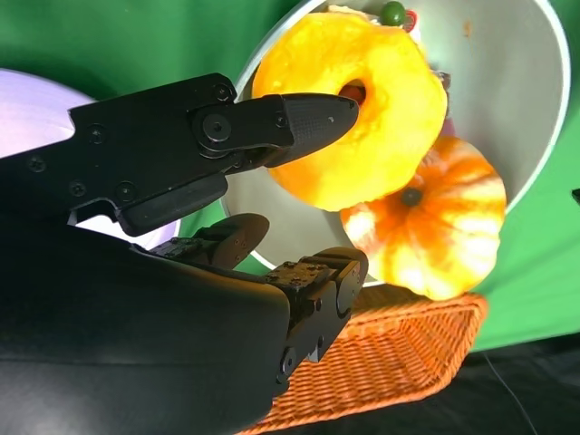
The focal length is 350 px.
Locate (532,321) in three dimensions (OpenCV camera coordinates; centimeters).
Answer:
(36.7, 16.1, 53.6)

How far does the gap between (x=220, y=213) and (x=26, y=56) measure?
161mm

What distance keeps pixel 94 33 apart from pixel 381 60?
0.536 feet

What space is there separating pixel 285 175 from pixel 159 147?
0.412 feet

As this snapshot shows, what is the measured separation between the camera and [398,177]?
202 millimetres

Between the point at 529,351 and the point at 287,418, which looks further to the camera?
the point at 529,351

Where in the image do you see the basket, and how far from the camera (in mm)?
[389,363], 450 mm

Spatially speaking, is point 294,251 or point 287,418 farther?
point 287,418

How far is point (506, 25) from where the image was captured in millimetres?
189

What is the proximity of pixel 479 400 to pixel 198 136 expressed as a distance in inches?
39.99

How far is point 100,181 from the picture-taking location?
0.069 m

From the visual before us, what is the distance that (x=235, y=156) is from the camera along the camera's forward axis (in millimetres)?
86

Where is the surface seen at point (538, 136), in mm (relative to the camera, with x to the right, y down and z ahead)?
(147, -48, 209)

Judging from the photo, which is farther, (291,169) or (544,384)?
(544,384)

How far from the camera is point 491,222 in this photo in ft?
0.687

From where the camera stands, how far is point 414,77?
0.588ft

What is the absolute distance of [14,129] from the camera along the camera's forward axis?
216mm

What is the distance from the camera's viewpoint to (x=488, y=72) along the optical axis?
0.222 m
